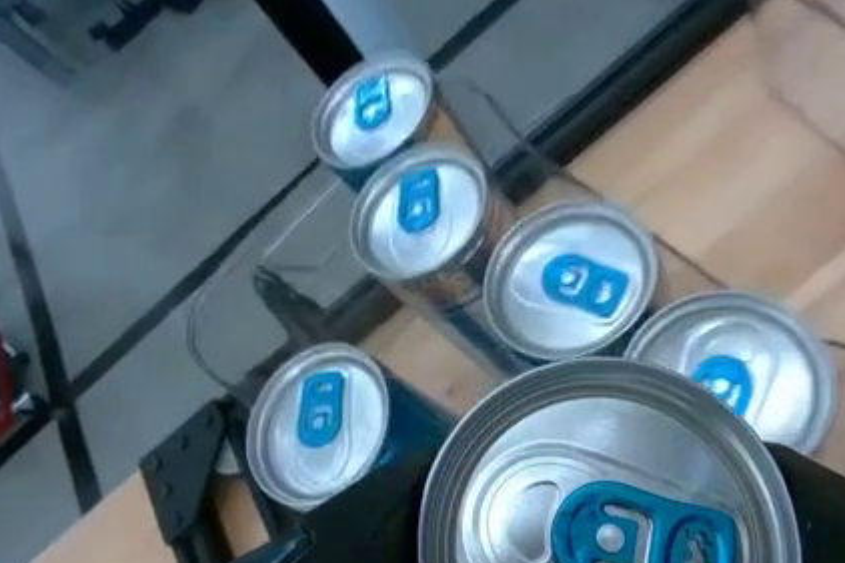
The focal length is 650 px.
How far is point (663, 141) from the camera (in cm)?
35.8
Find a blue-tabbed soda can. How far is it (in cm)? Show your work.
Location: (341, 419)
Edge pixels: (247, 458), (402, 384)
Size in pixels = sqrt((402 - 247)^2 + (458 - 384)^2) = 172 px
Real size ≈ 5.6 cm
Distance = focal length * real size / size in pixels = 650 * 5.6 / 172 = 21.2 cm
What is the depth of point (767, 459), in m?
0.086
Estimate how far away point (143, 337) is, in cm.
185.7
